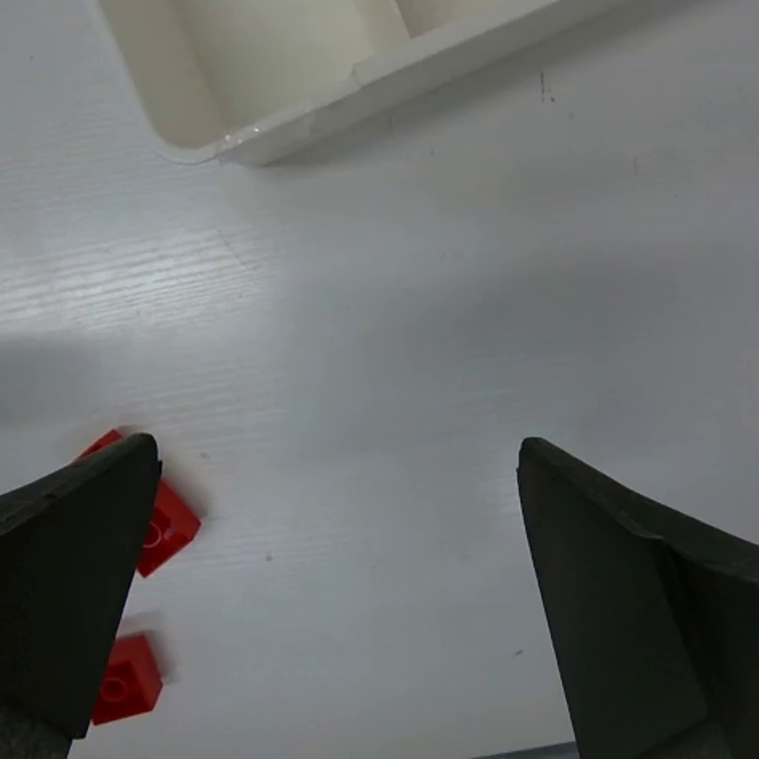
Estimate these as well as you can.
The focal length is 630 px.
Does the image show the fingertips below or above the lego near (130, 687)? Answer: Above.
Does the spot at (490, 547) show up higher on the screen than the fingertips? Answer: No.
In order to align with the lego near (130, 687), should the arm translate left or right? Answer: Left.
